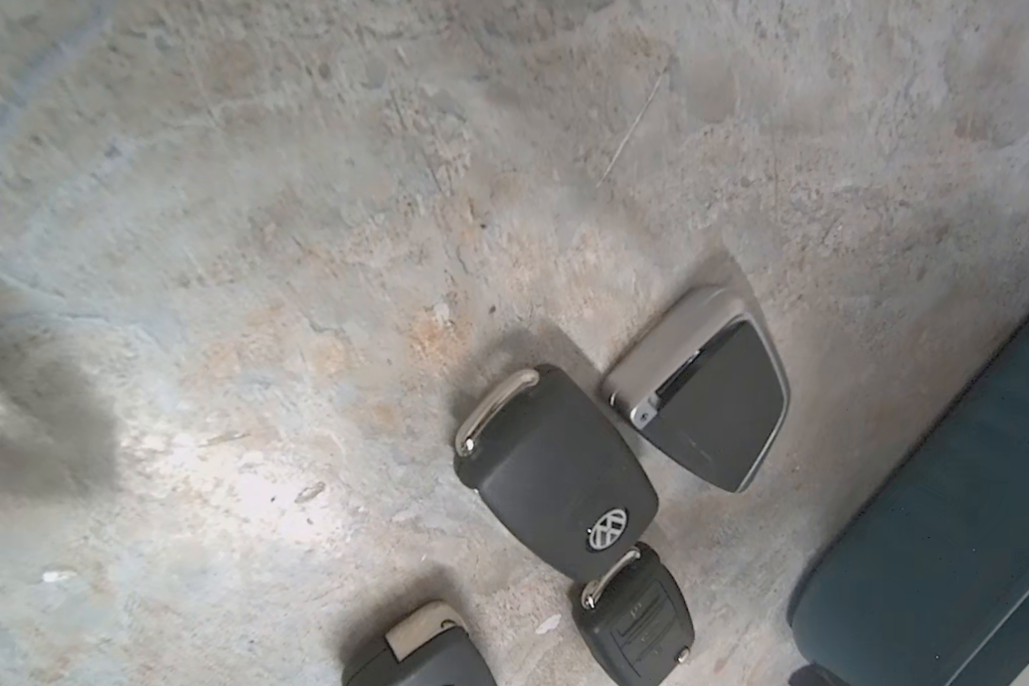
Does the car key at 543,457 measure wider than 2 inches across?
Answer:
No
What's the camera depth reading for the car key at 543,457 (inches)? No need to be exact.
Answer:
It's 6 inches away.
